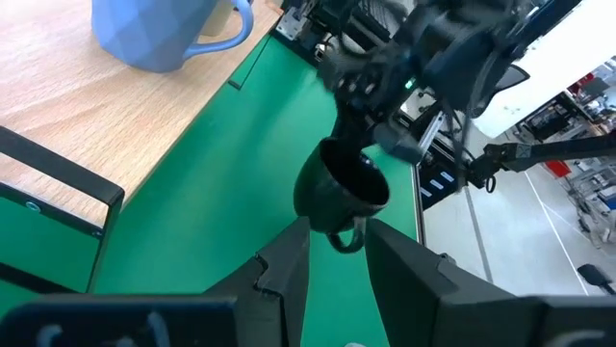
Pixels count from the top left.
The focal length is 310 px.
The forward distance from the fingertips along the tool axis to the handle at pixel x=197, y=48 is 0.178 m.
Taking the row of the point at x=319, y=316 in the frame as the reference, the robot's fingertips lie above it.
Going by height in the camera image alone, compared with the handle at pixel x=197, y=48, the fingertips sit lower.
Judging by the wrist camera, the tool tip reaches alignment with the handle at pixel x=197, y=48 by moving up.
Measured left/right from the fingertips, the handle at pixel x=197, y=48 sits 0.103 m left.
